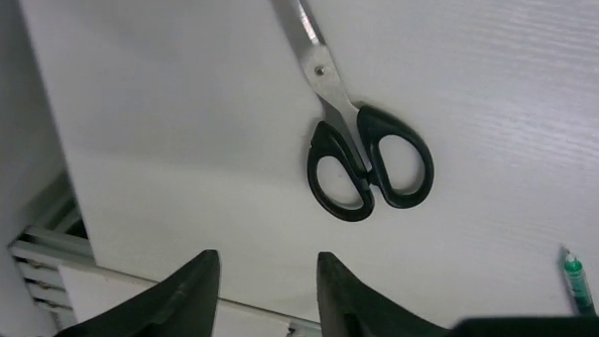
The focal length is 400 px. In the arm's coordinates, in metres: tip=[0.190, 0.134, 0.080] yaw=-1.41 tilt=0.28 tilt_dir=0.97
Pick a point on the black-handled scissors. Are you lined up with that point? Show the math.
Black-handled scissors: pixel (332, 139)
Spot straight below the gripper: (301, 152)
Error right in the picture ≈ 0.016 m
Error up in the picture ≈ 0.013 m
Picture right, in the arm's axes = (cos(yaw), sin(yaw)) = (cos(-1.41), sin(-1.41)) = (0.160, -0.987)
Picture up, in the arm's axes = (-sin(yaw), cos(yaw)) = (0.987, 0.160)
Move = error right · picture right + error up · picture up = 0.016 · (0.160, -0.987) + 0.013 · (0.987, 0.160) = (0.015, -0.014) m
New position = tip + move = (0.190, 0.134) + (0.015, -0.014) = (0.205, 0.120) m
Length of the move = √(0.015² + (-0.014)²) = 0.021 m
Lined up (within 0.02 m)? 0.021 ≥ 0.02, so no
